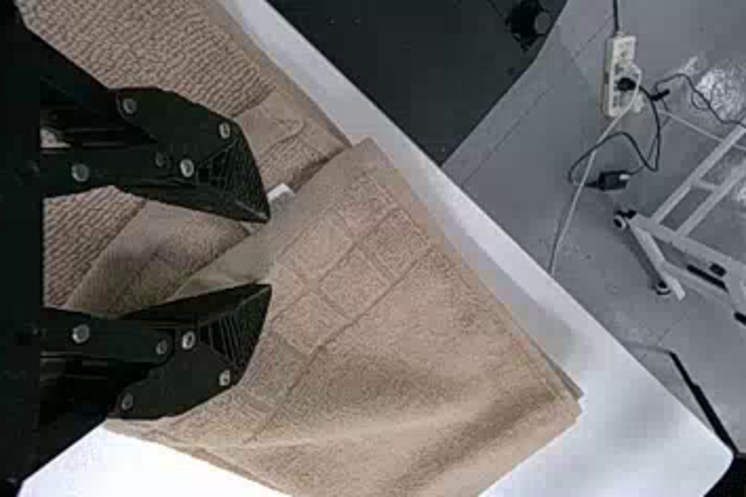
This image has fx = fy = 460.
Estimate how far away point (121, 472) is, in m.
0.24
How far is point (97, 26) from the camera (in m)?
0.16
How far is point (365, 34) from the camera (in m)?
0.64
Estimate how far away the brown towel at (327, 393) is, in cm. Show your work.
True size ≈ 17.2 cm
Opposite edges: (235, 469), (473, 275)
Apparent size = √((473 − 235)² + (469 − 275)²) = 307 px
Distance from the camera = focal length × true size / apparent size = 460 × 17.2 / 307 = 25.8 cm
